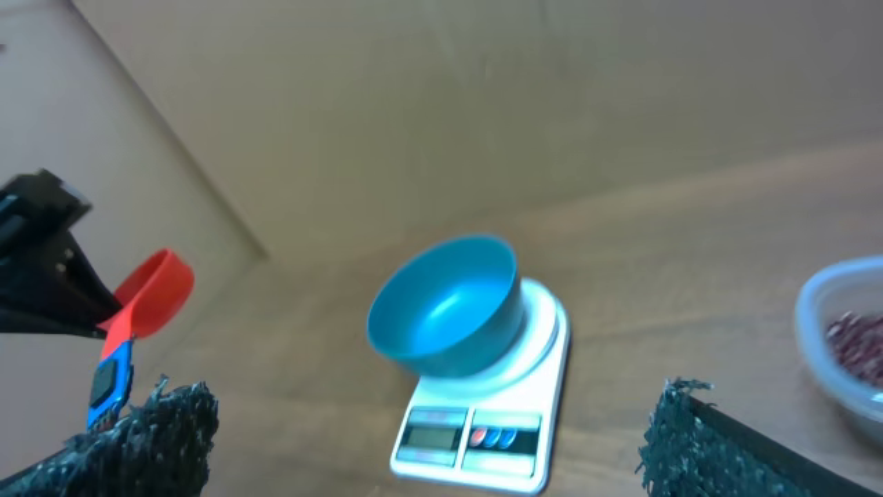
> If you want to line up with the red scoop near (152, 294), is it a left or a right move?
left
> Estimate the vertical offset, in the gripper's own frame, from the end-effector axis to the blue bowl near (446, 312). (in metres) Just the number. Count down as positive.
0.217
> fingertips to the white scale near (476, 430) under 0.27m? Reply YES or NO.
NO
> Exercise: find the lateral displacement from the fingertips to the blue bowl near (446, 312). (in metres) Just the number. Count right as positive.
0.007
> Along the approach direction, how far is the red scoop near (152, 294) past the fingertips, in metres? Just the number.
0.170
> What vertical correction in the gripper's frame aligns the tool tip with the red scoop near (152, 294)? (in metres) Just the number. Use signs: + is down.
0.074
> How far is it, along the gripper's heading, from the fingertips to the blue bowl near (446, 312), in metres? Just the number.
0.374
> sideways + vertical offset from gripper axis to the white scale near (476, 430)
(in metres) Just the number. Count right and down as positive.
[0.033, 0.246]
